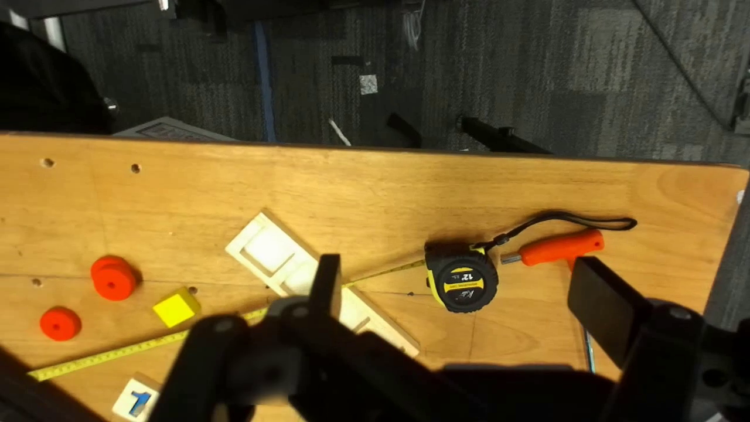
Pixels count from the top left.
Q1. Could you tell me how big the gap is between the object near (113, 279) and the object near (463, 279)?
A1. 28.1 centimetres.

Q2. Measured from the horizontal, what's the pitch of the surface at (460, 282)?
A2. 11°.

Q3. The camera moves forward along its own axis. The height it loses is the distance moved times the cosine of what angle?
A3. 19°.

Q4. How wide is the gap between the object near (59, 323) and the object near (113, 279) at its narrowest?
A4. 5.8 centimetres.

